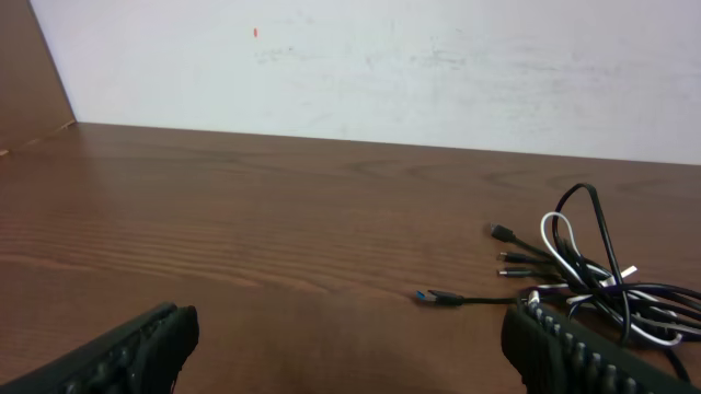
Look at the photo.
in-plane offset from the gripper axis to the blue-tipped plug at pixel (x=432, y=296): Right by 7.1 cm and down by 14.6 cm.
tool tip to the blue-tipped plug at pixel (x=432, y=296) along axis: 17.5 cm.
